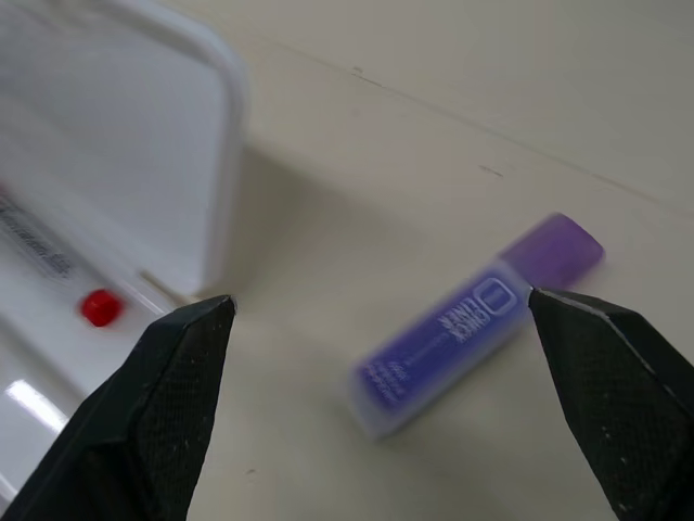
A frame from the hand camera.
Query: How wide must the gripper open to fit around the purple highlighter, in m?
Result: My estimate is 0.025 m.
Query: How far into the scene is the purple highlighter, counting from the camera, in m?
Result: The depth is 0.154 m.
